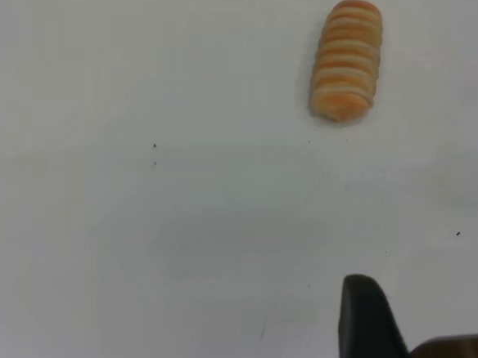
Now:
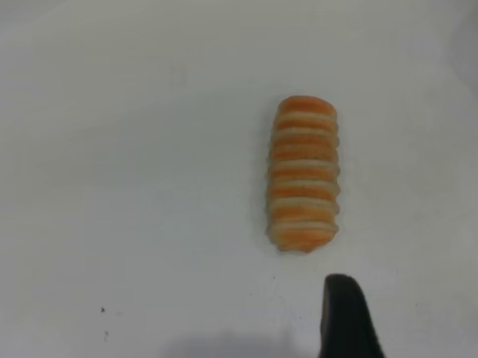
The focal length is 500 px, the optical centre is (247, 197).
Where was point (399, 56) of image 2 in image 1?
out of view
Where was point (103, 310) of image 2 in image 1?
[156, 147]
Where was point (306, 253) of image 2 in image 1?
[341, 124]
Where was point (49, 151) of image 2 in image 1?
[129, 27]
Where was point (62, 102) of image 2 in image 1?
out of view
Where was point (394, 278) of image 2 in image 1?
[420, 155]
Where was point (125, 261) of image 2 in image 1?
[180, 114]
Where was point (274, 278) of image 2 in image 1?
[310, 142]
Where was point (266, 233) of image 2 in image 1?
[307, 108]
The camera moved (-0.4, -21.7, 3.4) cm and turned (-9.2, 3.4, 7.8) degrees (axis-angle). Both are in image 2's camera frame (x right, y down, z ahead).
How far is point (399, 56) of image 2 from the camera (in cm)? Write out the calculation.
In image 1: out of view, so can't triangulate
Estimated depth ≈ 52.9 cm
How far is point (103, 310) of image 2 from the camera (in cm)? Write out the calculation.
In image 1: (156, 147)
Lens distortion: small
Without the rotation = (156, 147) rotated by (9.2, -3.4, -7.8) degrees = (110, 78)
Parallax in y = 78 - 310 = -232 px
Pixels from centre = 78 - 197 = -119 px
Depth = (focal length × move down - pixels from centre × move ahead) / parallax = (500 × (-21.7) - (-119) × 3.4) / (-232) = (-10850 - (-404.6)) / (-232) = -10445.4 / (-232) = 45.0 cm
